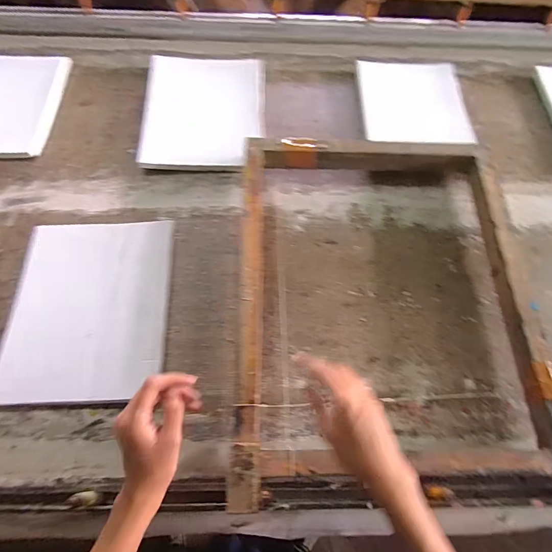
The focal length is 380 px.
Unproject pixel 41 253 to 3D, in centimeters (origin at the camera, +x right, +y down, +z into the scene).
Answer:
(-34.2, -3.0, 56.9)

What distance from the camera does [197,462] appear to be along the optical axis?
1.471ft

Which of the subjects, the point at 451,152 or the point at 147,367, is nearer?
the point at 147,367

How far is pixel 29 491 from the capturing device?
1.321 feet

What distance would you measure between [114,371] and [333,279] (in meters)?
0.329

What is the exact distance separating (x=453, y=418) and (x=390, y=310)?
0.545 feet

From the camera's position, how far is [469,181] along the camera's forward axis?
63.9cm

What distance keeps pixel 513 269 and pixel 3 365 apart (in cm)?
69.5

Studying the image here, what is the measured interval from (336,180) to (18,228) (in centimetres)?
51.1

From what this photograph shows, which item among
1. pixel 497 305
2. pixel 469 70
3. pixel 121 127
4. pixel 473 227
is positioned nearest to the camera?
pixel 497 305

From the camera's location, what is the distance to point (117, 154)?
0.688 meters

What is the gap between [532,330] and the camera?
19.30 inches

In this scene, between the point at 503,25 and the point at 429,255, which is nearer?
the point at 429,255

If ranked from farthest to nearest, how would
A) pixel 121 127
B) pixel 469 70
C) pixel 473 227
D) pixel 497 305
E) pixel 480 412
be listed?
1. pixel 469 70
2. pixel 121 127
3. pixel 473 227
4. pixel 497 305
5. pixel 480 412

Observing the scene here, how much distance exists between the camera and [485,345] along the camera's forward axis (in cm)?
52.8

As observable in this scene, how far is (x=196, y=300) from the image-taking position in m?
0.551

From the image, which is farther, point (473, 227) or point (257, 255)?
point (473, 227)

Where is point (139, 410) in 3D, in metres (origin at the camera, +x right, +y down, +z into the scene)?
(-0.126, 0.125, 0.344)

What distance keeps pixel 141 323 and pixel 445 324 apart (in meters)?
0.431

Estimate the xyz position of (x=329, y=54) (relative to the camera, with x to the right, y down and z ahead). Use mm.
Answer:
(112, -456, 841)

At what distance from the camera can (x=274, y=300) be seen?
54.6cm

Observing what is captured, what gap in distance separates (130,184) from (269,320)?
33.6 centimetres

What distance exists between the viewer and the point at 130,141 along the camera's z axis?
70.5 cm
